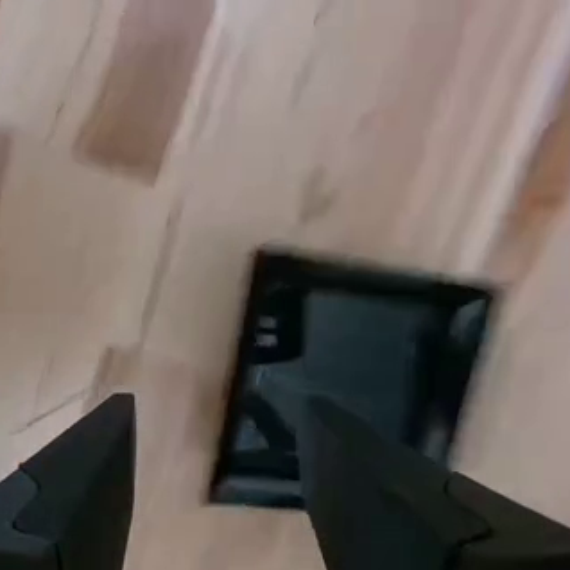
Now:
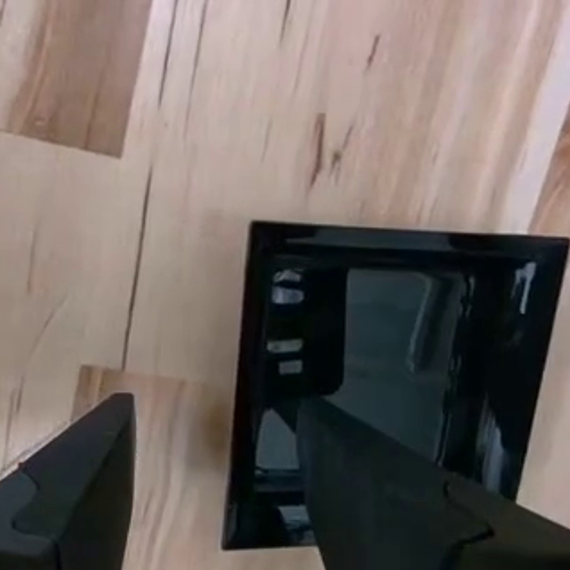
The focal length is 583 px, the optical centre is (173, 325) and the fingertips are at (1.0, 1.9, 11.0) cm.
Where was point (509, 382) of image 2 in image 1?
[452, 392]
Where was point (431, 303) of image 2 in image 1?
[391, 328]
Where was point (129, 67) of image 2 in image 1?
[172, 114]
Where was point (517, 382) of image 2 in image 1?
[454, 392]
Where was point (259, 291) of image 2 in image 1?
[256, 306]
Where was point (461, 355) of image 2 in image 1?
[415, 369]
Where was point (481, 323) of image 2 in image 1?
[430, 346]
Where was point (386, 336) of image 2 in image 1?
[354, 349]
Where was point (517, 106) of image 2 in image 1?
[474, 177]
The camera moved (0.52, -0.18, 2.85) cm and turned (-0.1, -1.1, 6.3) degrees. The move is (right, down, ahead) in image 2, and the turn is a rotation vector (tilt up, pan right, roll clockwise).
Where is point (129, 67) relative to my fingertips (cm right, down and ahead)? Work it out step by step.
Same point in image 1: (172, 114)
Lens distortion: small
With the camera's turn undone = (172, 114) rotated by (0.1, 1.1, -6.3) degrees = (160, 114)
Disparity in y = 114 - 67 = 47 px
Pixels from centre = 114 - 325 = -211 px
Depth = (focal length × move down - pixels from centre × move ahead) / disparity = (583 × (-0.18) - (-211) × 2.85) / 47 = (-104.94 - (-601.35)) / 47 = 496.41 / 47 = 10.6 cm
Right of the camera = (x - centre x) × depth / focal length = (129 - 173) × 10.6 / 583 = -0.8 cm
Down from the camera = (y - centre y) × depth / focal length = (67 - 325) × 10.6 / 583 = -4.7 cm
Offset = (right, down, depth) - fingertips = (-0.8, -4.7, 10.6) - (1.0, 1.9, 11.0) = (-1.8, -6.6, -0.4) cm
Is that point where the fingertips would close? no
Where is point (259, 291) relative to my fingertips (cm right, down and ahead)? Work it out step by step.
Same point in image 1: (256, 306)
Lens distortion: small
With the camera's turn undone = (256, 306) rotated by (0.1, 1.1, -6.3) degrees = (265, 295)
Disparity in x = 265 - 259 = 6 px, too small to triangulate
Estimated depth ≈ 10.1 cm
Right of the camera = (x - centre x) × depth / focal length = (259 - 173) × 10.1 / 583 = 1.5 cm
Down from the camera = (y - centre y) × depth / focal length = (291 - 325) × 10.1 / 583 = -0.6 cm
Offset = (right, down, depth) - fingertips = (1.5, -0.6, 10.1) - (1.0, 1.9, 11.0) = (0.5, -2.5, -0.9) cm
Is that point where the fingertips would close? no
